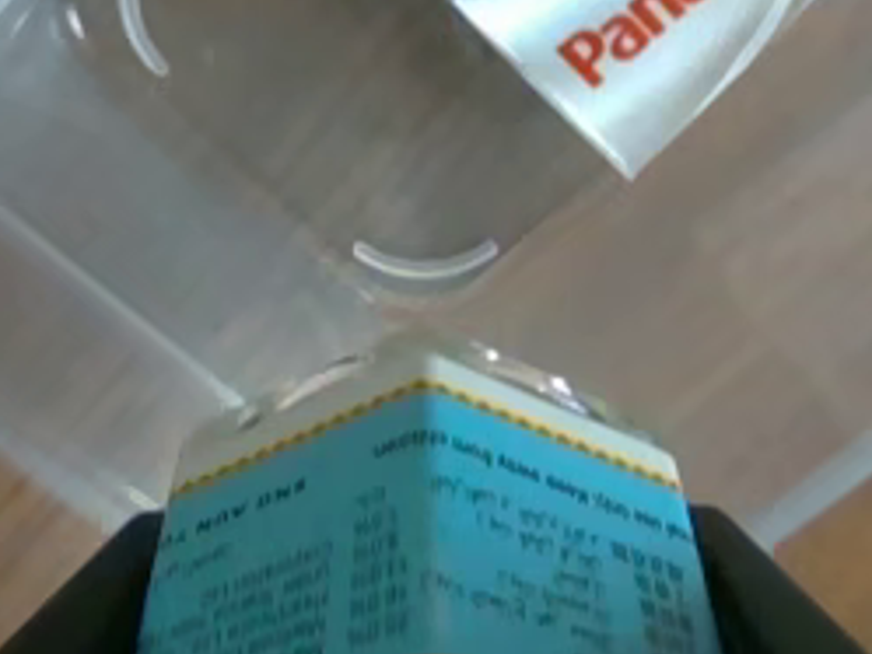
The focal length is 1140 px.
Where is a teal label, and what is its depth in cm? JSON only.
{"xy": [425, 547], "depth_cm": 6.8}
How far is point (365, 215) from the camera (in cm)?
24.6
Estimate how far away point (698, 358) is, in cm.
26.8
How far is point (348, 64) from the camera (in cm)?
23.2
